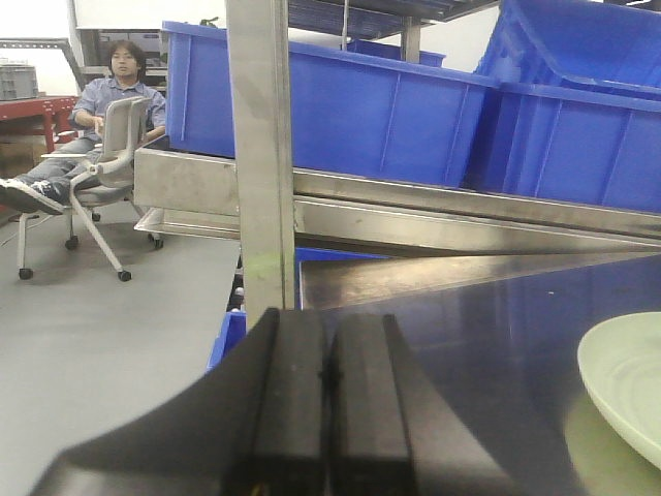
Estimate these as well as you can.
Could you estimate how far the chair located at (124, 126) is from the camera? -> 234.9 centimeters
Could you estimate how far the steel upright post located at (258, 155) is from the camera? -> 56.5 centimeters
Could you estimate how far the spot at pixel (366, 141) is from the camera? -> 73.2 centimeters
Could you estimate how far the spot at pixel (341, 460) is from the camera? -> 7.1 centimeters
